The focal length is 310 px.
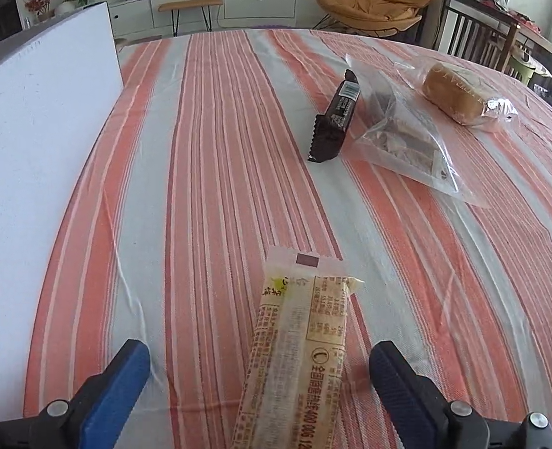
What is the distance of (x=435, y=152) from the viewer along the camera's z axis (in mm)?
190

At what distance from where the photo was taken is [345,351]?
117mm

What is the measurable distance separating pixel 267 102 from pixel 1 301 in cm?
23.4

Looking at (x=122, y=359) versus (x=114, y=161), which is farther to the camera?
(x=114, y=161)

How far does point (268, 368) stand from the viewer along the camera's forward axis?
9.4cm

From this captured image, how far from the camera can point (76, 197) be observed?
0.166m

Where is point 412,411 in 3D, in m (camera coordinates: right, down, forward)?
(0.040, 0.052, 0.070)

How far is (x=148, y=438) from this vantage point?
0.087m

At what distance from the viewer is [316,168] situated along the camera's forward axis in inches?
7.54

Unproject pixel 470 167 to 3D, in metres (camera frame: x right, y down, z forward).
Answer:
(0.162, -0.052, 0.217)

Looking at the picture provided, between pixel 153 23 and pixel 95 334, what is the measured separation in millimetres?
2716

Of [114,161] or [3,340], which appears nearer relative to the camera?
[3,340]

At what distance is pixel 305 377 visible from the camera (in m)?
0.092

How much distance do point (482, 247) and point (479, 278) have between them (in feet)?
0.084

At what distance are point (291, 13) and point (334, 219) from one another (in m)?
2.767

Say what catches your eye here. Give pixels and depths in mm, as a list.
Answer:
- long yellow snack packet (293, 383): 90 mm
- dark brown bar wrapper (333, 116): 195 mm
- bagged bread loaf (456, 93): 243 mm
- striped tablecloth (205, 141): 205 mm

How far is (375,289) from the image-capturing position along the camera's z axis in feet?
0.452

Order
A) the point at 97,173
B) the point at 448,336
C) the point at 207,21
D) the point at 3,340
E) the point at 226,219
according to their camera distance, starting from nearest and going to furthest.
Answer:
the point at 3,340 → the point at 448,336 → the point at 226,219 → the point at 97,173 → the point at 207,21
